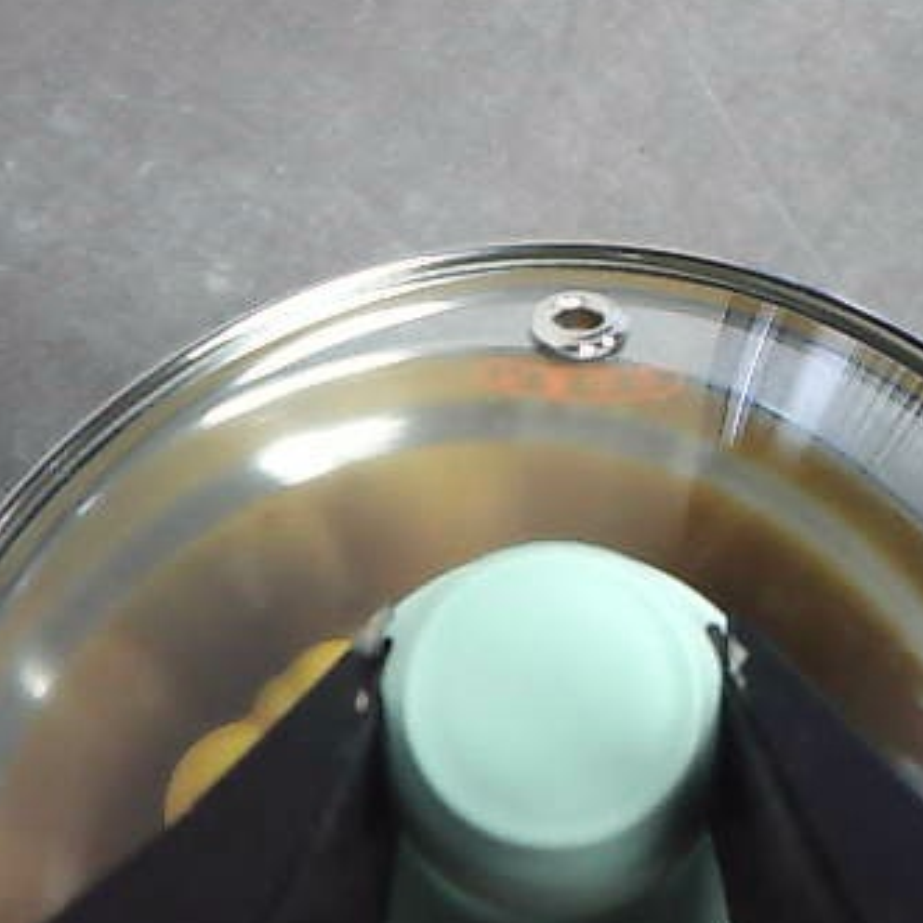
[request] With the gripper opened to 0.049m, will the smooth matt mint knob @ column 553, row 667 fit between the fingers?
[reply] Yes
